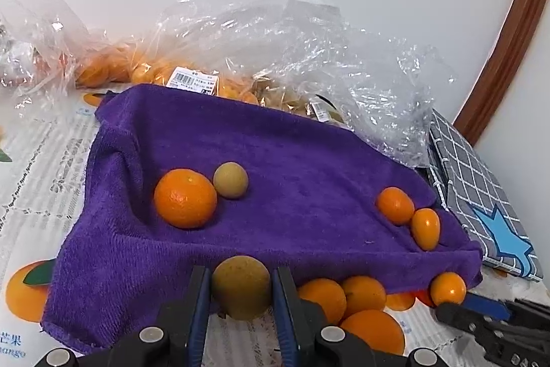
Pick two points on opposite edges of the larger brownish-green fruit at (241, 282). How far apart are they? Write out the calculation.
Actual size ≈ 2.6 cm
Edge pixels: (241, 255), (241, 320)
Size in pixels = 320 − 255 = 65 px
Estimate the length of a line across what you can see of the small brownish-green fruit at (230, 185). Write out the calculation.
Actual size ≈ 2.8 cm
Edge pixels: (230, 162), (230, 199)
Size in pixels = 199 − 162 = 37 px
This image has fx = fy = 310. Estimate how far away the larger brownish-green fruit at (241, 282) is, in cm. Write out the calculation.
Depth = focal length × actual size / size in pixels = 310 × 2.6 / 65 = 12.4 cm
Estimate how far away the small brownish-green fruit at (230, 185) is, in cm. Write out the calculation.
Depth = focal length × actual size / size in pixels = 310 × 2.8 / 37 = 23.5 cm
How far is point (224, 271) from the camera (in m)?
0.117
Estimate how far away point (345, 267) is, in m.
0.178
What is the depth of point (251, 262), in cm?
12.0
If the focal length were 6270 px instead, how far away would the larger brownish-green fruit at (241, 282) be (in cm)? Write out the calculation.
Depth = focal length × actual size / size in pixels = 6270 × 2.6 / 65 = 250.8 cm
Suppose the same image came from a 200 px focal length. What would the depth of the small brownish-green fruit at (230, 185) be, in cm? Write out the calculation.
Depth = focal length × actual size / size in pixels = 200 × 2.8 / 37 = 15.1 cm
